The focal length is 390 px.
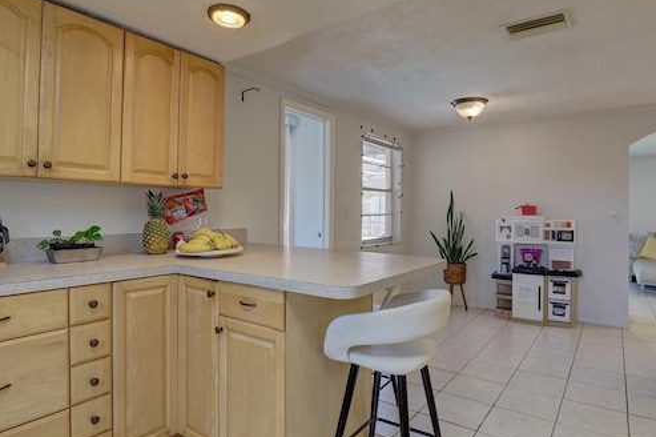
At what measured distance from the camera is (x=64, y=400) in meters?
1.60

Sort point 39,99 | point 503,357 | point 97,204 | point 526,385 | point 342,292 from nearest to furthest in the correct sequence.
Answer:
1. point 342,292
2. point 39,99
3. point 97,204
4. point 526,385
5. point 503,357

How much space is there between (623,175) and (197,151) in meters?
4.23

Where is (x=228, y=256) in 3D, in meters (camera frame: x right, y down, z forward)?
(-0.54, 0.20, 2.18)

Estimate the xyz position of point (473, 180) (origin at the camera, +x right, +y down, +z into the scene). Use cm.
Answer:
(185, -49, 493)

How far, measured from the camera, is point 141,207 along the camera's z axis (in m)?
2.47

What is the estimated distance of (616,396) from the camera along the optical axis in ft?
8.38

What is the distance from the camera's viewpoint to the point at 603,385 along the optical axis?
272 centimetres

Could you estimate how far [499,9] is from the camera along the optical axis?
6.73 feet

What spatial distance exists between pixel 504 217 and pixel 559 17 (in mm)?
2901

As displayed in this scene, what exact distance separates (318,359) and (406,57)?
6.92 feet

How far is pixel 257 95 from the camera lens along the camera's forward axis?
313cm

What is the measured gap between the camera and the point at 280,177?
3.32m

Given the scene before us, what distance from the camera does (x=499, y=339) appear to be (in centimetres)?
374

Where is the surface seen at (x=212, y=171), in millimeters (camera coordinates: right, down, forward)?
(-738, -306, 2528)

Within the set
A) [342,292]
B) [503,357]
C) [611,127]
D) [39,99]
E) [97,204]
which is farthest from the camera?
[611,127]

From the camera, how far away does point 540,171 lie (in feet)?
14.7

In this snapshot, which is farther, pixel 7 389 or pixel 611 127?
pixel 611 127

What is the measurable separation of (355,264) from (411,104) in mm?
2616

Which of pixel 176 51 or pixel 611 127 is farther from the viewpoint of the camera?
pixel 611 127

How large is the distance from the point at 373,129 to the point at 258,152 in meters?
1.82

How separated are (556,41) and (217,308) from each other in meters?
2.56

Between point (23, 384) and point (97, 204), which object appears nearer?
point (23, 384)
